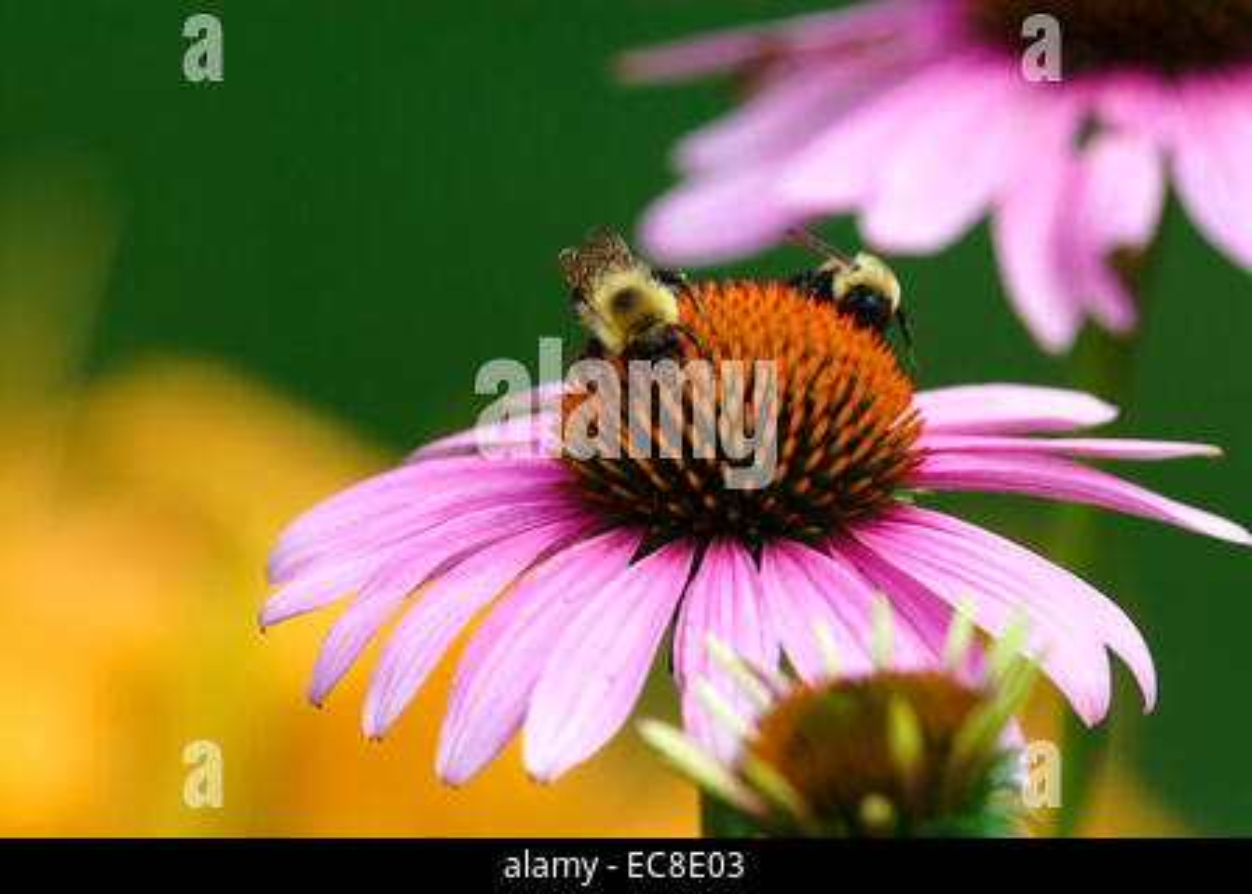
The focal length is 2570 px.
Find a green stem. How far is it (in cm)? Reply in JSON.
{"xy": [1088, 535], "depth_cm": 25.5}
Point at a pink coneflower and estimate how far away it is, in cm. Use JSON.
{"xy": [867, 744], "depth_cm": 18.0}
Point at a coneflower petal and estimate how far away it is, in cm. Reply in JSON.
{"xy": [1066, 445], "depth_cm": 23.9}
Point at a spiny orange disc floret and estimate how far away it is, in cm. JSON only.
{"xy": [750, 420], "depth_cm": 23.6}
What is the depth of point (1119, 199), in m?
0.293
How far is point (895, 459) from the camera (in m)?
0.241
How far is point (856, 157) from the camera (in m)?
0.318
